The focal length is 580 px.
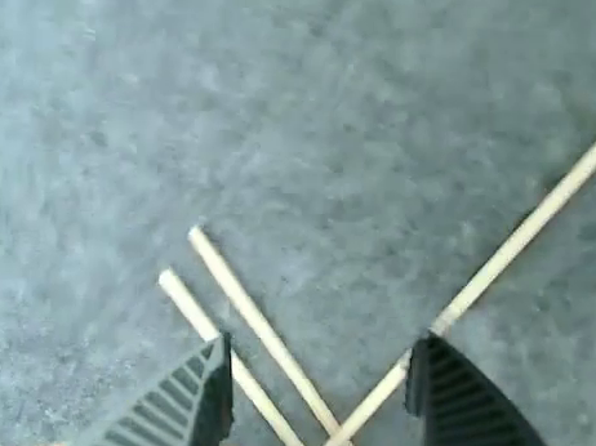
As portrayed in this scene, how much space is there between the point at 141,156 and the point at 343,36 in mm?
73

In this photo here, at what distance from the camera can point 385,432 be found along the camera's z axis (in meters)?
0.223

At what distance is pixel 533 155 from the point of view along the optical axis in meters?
0.195

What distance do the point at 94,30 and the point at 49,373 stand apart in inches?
4.72

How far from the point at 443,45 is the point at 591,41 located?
0.152ft

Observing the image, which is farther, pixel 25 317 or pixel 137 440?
pixel 25 317

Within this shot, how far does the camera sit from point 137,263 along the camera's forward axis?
0.646ft

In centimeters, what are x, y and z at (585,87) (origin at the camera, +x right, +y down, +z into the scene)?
(9.1, -4.3, 19.1)

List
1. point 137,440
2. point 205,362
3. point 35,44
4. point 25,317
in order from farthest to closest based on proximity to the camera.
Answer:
point 25,317, point 35,44, point 205,362, point 137,440

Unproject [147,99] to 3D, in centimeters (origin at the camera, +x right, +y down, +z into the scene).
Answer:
(-4.7, -3.8, 18.2)

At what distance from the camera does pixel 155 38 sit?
6.99 inches

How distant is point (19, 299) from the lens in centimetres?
19.8

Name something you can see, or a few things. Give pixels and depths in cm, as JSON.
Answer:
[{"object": "crossed chopsticks", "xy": [267, 346], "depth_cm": 20.9}]

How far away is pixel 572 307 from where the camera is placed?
21.2 centimetres

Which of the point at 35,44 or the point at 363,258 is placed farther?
the point at 363,258

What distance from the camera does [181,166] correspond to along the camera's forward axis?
0.618ft

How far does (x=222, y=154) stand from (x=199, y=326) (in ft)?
0.205

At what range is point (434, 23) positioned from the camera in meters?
0.182
